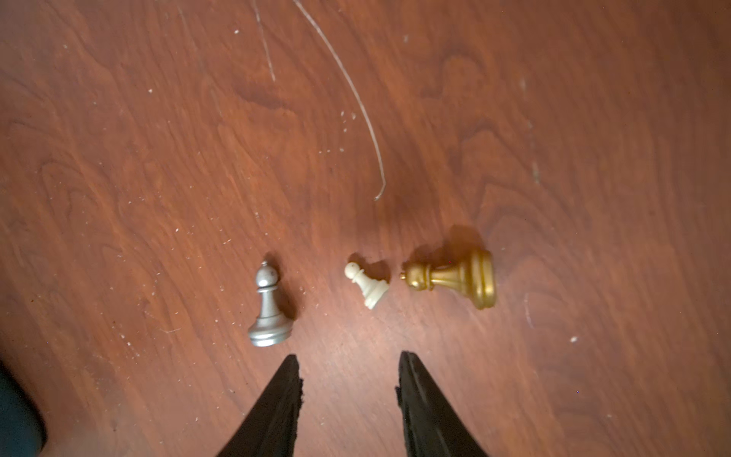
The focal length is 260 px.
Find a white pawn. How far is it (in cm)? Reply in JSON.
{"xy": [374, 288], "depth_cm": 12.7}
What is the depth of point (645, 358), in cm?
11.4
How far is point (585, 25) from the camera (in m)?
0.10
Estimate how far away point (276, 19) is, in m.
0.13
